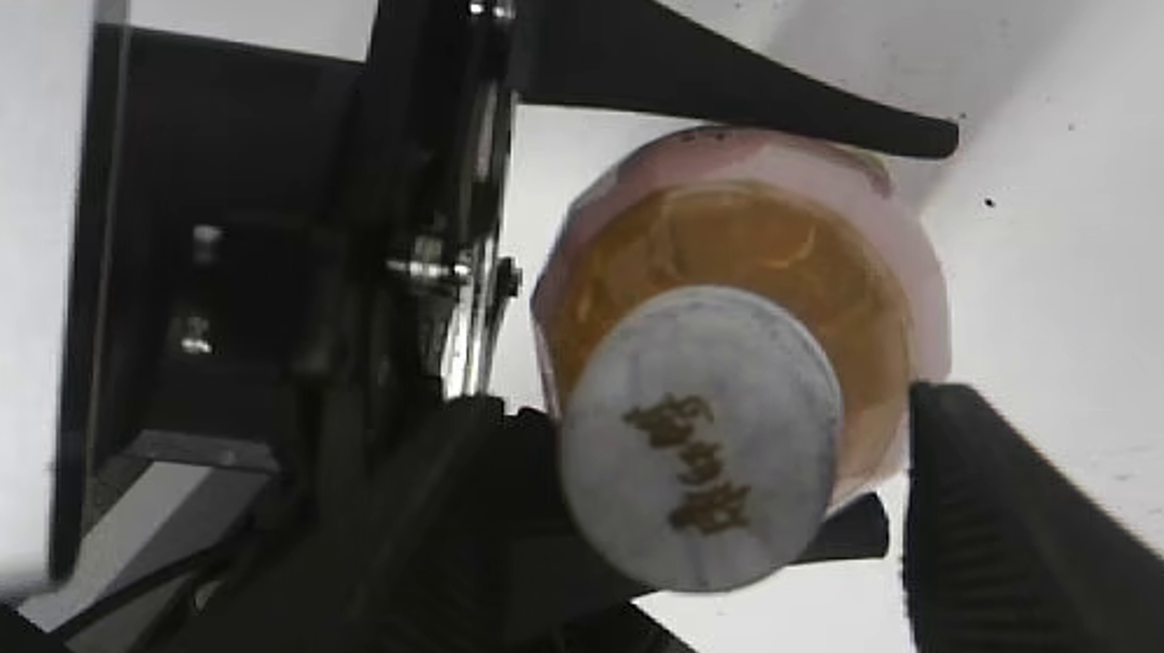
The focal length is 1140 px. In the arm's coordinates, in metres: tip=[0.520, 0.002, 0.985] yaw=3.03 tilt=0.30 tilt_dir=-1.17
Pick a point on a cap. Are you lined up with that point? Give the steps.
Cap: at (696, 441)
Where the gripper would land: (708, 476)
Offset right in the image ≈ -0.001 m
Offset up in the image ≈ 0.006 m
Image right, in the arm's axes = (cos(yaw), sin(yaw)) = (cos(3.03), sin(3.03)) = (-0.994, 0.111)
Image up, in the arm's axes = (-sin(yaw), cos(yaw)) = (-0.111, -0.994)
Move = offset right × image right + offset up × image up = -0.001 × (-0.994, 0.111) + 0.006 × (-0.111, -0.994) = (0.000, -0.006) m
New position = tip + move = (0.520, 0.002) + (0.000, -0.006) = (0.520, -0.004) m
Length of the move = √(0.000² + (-0.006)²) = 0.006 m
Lined up (within 0.02 m)? 0.006 < 0.02, so yes
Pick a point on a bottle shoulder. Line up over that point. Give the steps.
Bottle shoulder: at (761, 246)
Where the gripper would land: (708, 476)
Offset right in the image ≈ 0.003 m
Offset up in the image ≈ 0.020 m
Image right, in the arm's axes = (cos(yaw), sin(yaw)) = (cos(3.03), sin(3.03)) = (-0.994, 0.111)
Image up, in the arm's axes = (-sin(yaw), cos(yaw)) = (-0.111, -0.994)
Move = offset right × image right + offset up × image up = 0.003 × (-0.994, 0.111) + 0.020 × (-0.111, -0.994) = (-0.005, -0.020) m
New position = tip + move = (0.520, 0.002) + (-0.005, -0.020) = (0.515, -0.018) m
Length of the move = √((-0.005)² + (-0.020)²) = 0.021 m
Lined up to begin with (within 0.02 m)? 0.021 ≥ 0.02, so no
